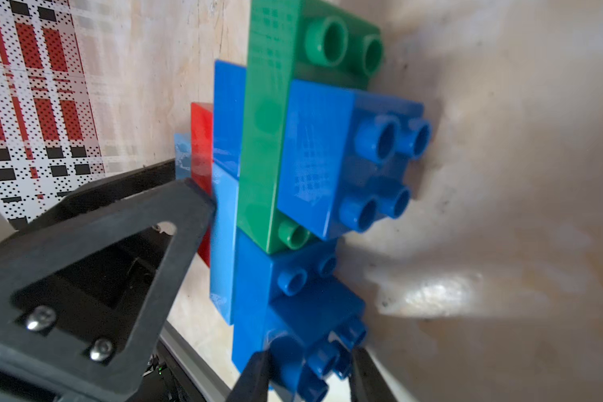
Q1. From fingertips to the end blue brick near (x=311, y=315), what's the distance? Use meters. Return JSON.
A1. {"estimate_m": 0.022}

